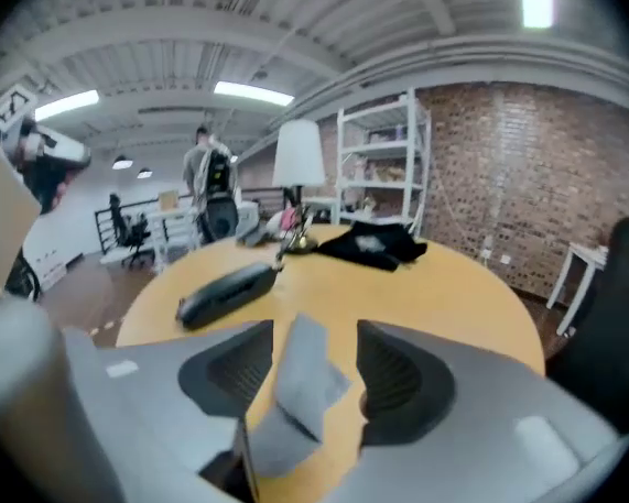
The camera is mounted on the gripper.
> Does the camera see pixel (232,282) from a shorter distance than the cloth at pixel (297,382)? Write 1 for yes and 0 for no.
0
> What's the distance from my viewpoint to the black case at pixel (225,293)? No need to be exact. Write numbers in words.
Twenty-five centimetres.
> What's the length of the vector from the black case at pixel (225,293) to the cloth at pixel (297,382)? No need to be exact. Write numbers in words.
Eighteen centimetres.
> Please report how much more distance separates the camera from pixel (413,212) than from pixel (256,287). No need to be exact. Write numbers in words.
One hundred seventy-three centimetres.
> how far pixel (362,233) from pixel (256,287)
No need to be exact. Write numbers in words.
Fifty-one centimetres.
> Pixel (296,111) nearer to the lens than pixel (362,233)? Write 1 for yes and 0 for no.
0
